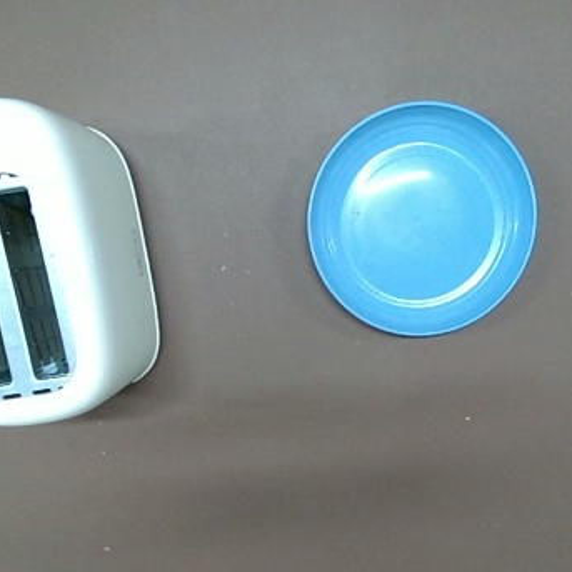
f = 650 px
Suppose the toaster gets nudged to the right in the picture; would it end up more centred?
Yes.
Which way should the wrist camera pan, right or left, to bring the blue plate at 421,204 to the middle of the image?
Right.
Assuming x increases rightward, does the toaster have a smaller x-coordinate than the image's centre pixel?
Yes.
